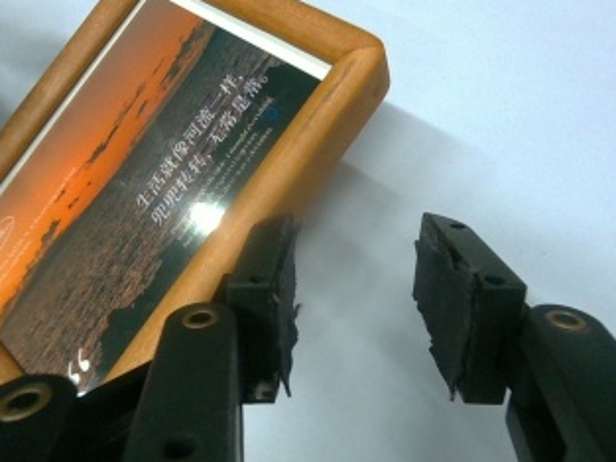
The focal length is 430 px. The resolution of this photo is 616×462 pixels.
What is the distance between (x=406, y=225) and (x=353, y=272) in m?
0.029

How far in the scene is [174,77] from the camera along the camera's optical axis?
6.13 inches

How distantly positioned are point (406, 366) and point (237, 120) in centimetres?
10.1

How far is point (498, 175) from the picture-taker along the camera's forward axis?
173 millimetres

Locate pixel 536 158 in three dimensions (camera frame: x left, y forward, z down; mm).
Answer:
(-94, 175, -30)

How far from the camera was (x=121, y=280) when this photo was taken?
141 millimetres

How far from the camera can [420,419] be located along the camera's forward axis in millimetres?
139

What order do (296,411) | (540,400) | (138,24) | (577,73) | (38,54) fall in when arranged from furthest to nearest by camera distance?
1. (38,54)
2. (577,73)
3. (138,24)
4. (296,411)
5. (540,400)

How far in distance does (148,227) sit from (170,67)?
0.199 feet

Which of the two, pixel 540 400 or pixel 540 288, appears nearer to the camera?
pixel 540 400

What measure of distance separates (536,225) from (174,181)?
0.441 feet

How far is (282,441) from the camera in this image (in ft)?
0.463

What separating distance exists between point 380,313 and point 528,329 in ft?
0.292

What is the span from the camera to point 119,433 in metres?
0.064

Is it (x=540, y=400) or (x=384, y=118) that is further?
(x=384, y=118)

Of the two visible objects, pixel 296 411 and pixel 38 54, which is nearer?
pixel 296 411

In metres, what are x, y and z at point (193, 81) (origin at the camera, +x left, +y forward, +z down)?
(0.040, 0.152, -0.053)

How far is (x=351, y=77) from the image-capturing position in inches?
5.04

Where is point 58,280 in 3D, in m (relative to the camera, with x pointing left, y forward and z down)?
(0.086, 0.148, 0.017)

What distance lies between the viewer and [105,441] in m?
0.063

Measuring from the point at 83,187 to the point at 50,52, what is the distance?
0.143 meters

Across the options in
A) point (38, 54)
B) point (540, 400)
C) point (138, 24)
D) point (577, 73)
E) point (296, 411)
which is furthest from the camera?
point (38, 54)

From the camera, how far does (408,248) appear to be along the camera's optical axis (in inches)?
6.48
